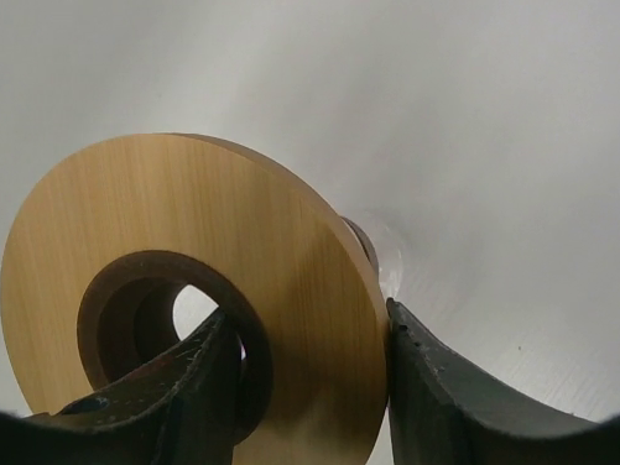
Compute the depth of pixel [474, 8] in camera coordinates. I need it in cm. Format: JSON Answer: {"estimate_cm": 33.9}
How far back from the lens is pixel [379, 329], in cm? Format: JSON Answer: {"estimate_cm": 11.8}
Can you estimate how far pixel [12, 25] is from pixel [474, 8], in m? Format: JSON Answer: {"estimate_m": 0.405}
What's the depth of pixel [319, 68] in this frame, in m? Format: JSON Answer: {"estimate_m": 0.369}
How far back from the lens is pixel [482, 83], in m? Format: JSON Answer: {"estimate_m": 0.334}
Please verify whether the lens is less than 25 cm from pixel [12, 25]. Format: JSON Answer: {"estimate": false}
